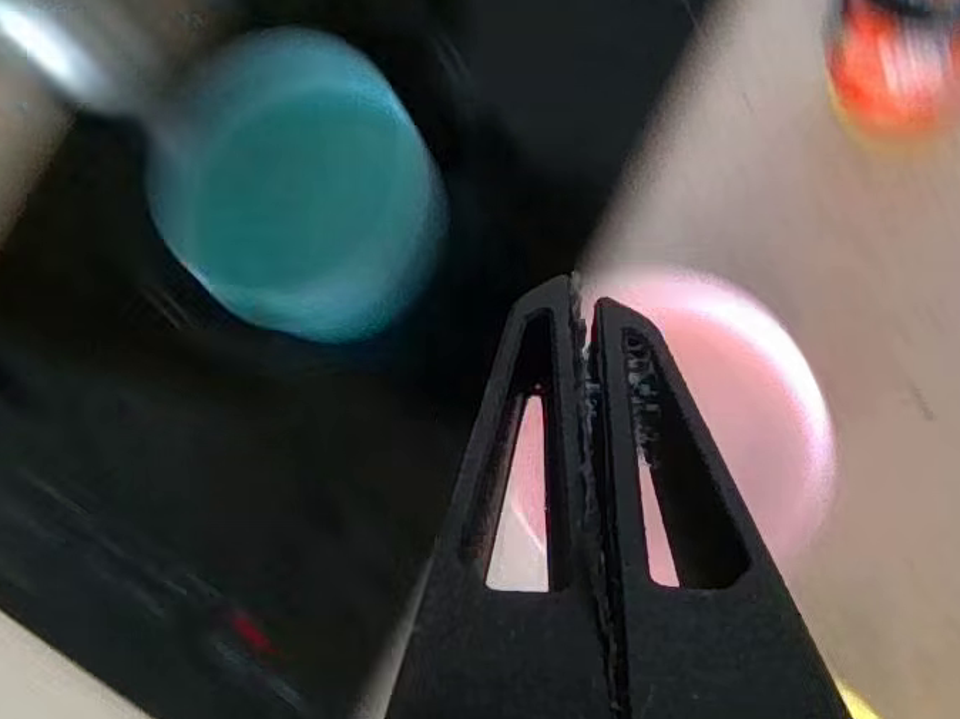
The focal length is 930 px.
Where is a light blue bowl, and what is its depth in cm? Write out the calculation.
Pixel: (295, 194)
Edge pixels: (205, 286), (395, 97)
Size in the image = √((395 - 205)² + (286 - 97)²) = 268 px
Real size ≈ 10.3 cm
Distance = focal length × real size / size in the image = 930 × 10.3 / 268 = 35.7 cm
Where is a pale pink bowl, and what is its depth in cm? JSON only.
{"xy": [739, 358], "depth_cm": 35.4}
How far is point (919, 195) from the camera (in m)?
0.37
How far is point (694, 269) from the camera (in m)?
0.39
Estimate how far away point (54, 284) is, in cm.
45.3
